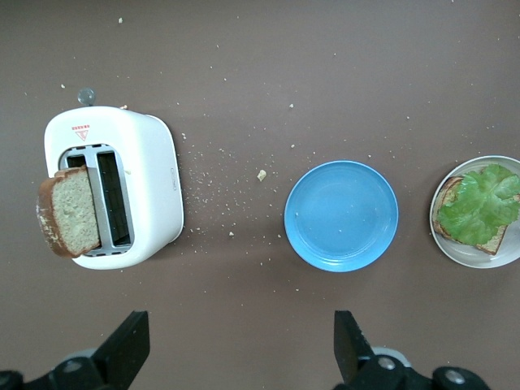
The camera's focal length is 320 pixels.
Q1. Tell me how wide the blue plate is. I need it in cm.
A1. 19.7 cm.

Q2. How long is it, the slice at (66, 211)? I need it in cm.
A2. 10.6 cm.

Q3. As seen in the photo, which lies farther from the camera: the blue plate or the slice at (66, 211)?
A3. The blue plate.

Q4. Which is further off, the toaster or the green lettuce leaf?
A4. The green lettuce leaf.

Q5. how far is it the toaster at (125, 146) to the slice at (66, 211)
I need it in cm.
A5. 10.6 cm.

